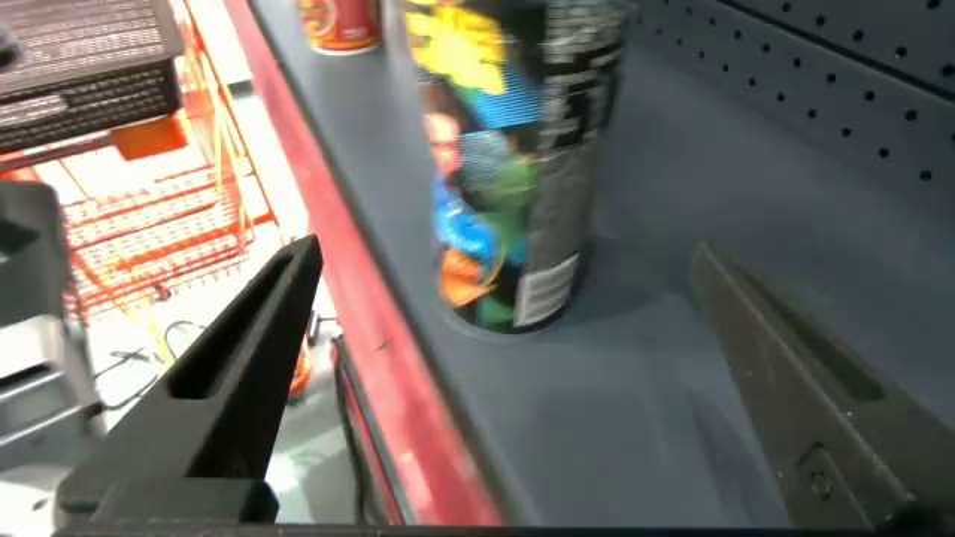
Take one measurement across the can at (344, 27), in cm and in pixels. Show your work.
Actual span ≈ 6.2 cm
Edge pixels: (305, 27), (379, 27)
Apparent span = 379 - 305 = 74 px
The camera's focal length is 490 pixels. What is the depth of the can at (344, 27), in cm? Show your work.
Depth = focal length · actual span / apparent span = 490 · 6.2 / 74 = 41.1 cm
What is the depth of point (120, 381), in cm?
124.0
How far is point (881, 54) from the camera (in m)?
0.28
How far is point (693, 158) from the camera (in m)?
0.32
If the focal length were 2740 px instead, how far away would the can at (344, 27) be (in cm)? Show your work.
Depth = focal length · actual span / apparent span = 2740 · 6.2 / 74 = 229.6 cm
